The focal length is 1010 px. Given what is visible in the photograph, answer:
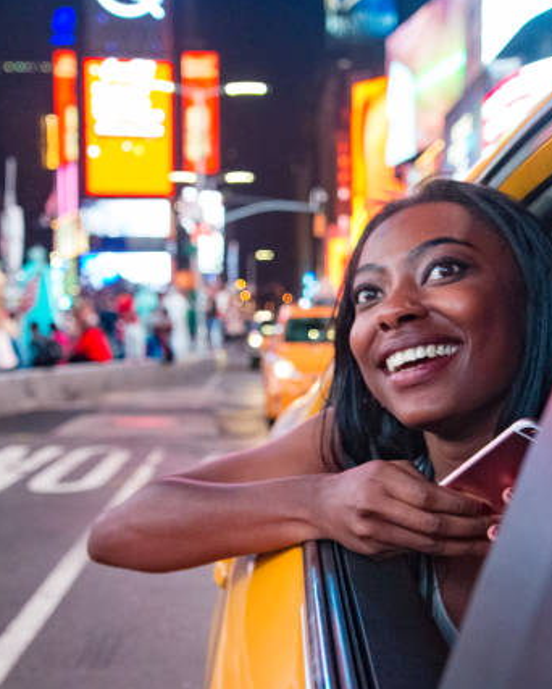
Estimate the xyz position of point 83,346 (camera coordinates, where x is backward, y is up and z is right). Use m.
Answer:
(-22.93, -0.04, -4.37)

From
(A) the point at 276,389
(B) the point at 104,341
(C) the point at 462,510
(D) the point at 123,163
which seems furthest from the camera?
(D) the point at 123,163

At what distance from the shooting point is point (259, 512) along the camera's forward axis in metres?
1.83

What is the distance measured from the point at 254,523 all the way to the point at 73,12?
6465cm

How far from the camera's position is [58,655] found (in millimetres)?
4480

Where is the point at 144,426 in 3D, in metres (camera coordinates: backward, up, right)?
(-14.15, -1.15, -1.84)

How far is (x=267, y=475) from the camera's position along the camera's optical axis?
2.22 metres

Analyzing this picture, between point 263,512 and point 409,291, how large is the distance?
490 millimetres

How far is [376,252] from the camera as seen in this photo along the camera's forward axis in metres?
1.99

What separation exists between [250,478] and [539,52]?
1779 centimetres

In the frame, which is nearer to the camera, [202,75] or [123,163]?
[123,163]

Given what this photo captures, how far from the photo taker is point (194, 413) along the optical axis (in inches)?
650

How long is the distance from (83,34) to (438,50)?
106ft

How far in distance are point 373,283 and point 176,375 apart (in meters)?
26.8

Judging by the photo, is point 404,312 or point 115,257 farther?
point 115,257

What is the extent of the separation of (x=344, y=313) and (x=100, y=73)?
50997mm

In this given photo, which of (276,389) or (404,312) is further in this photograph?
(276,389)

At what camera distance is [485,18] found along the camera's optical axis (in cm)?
2103

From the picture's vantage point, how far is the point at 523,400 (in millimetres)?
1887

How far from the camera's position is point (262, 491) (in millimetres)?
1859

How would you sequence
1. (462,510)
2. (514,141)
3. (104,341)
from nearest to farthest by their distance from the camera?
1. (462,510)
2. (514,141)
3. (104,341)

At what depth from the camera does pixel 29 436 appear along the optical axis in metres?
12.8

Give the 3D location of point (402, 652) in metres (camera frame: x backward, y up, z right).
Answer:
(-1.35, -0.41, 0.17)
